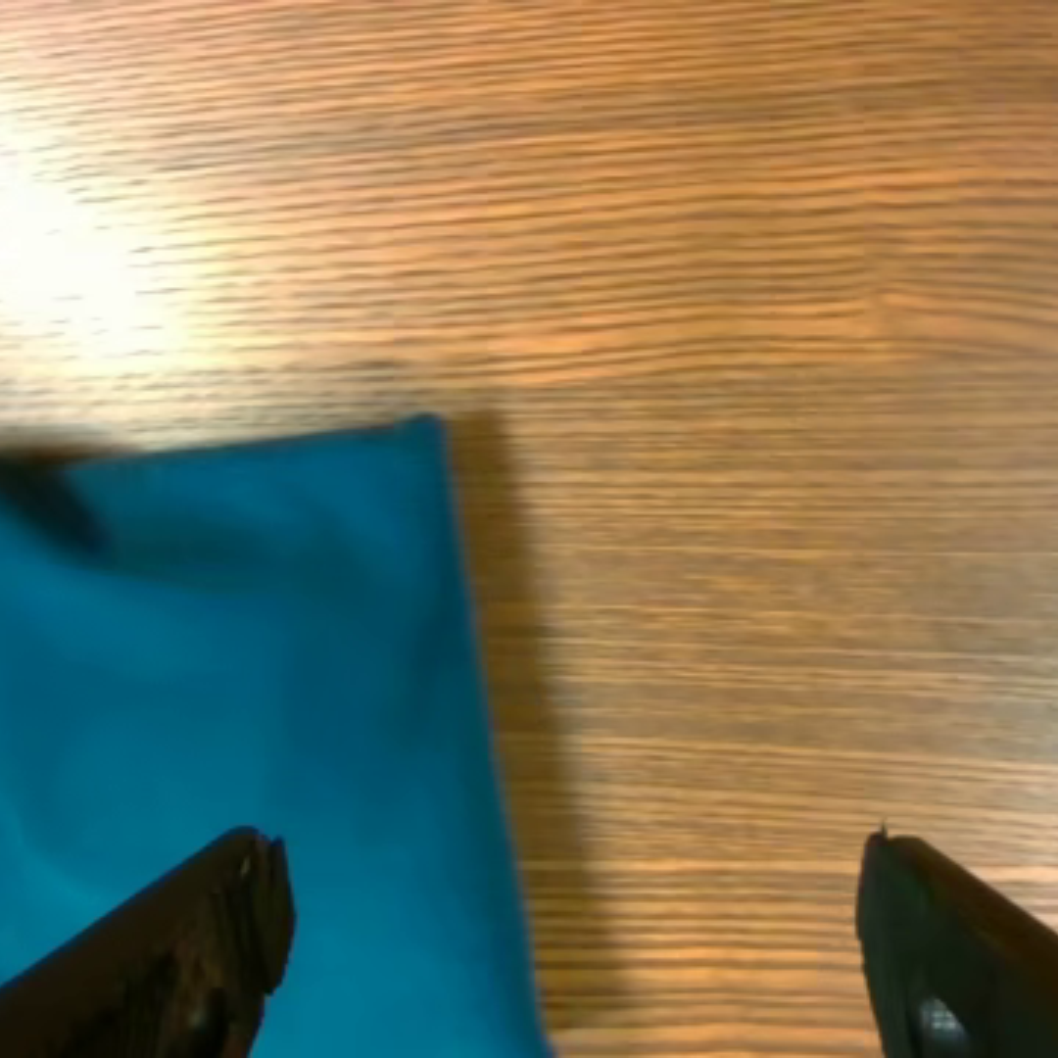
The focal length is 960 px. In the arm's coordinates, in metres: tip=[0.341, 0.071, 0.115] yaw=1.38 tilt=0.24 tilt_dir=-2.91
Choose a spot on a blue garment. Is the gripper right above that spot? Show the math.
Blue garment: pixel (10, 671)
Spot straight below the gripper: (630, 562)
Offset right in the picture ≈ -0.125 m
Offset up in the picture ≈ -0.018 m
Picture right, in the arm's axes = (cos(yaw), sin(yaw)) = (cos(1.38), sin(1.38)) = (0.190, 0.982)
Picture up, in the arm's axes = (-sin(yaw), cos(yaw)) = (-0.982, 0.190)
Move = offset right × picture right + offset up × picture up = -0.125 × (0.190, 0.982) + (-0.018) × (-0.982, 0.190) = (-0.006, -0.126) m
Target = tip + move = (0.341, 0.071) + (-0.006, -0.126) = (0.335, -0.055) m
Distance to move = √((-0.006)² + (-0.126)²) = 0.126 m
Lined up (within 0.02 m)? 0.126 ≥ 0.02, so no
